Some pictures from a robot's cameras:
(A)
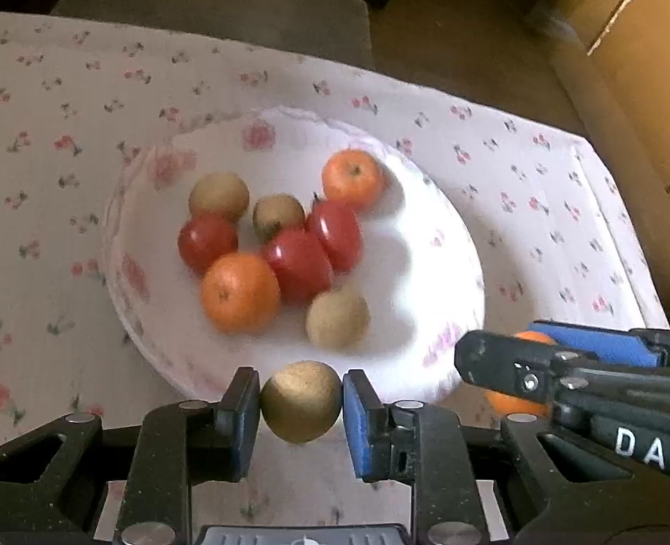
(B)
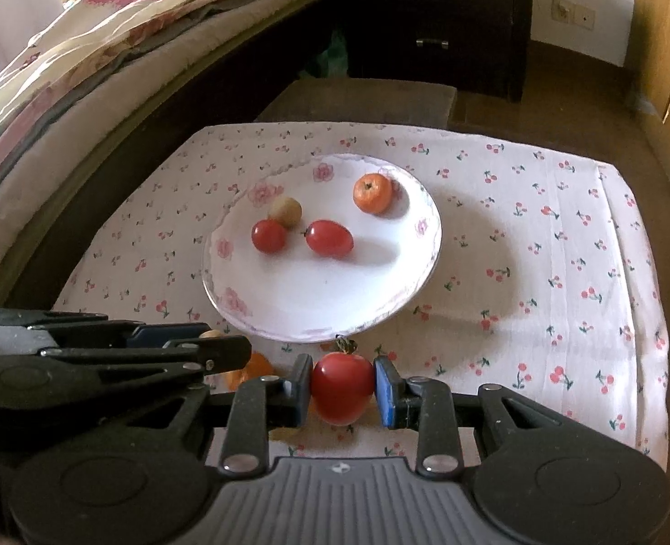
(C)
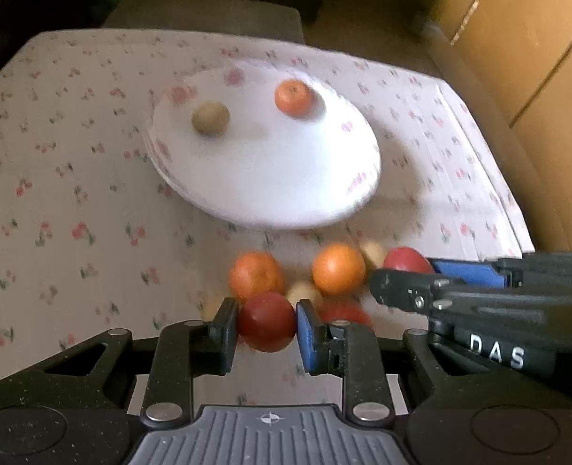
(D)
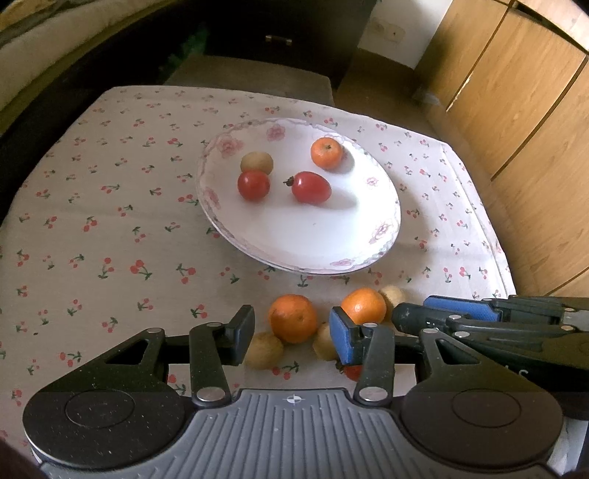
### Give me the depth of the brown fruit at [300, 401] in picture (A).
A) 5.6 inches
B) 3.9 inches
A) 5.6 inches

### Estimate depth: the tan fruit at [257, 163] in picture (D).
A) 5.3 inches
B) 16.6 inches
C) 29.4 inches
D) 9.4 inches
D) 9.4 inches

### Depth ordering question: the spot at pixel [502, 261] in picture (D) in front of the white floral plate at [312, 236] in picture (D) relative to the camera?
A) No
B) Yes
A) No

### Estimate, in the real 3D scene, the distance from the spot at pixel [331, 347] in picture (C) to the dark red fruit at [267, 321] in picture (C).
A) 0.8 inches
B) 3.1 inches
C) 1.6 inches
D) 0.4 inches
C) 1.6 inches

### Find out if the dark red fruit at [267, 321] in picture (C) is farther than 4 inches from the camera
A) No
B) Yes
B) Yes

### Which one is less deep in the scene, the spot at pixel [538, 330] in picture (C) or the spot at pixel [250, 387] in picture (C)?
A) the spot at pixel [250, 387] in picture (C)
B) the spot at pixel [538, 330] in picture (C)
B) the spot at pixel [538, 330] in picture (C)

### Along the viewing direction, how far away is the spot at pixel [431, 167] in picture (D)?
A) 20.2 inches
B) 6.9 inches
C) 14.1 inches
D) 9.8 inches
C) 14.1 inches

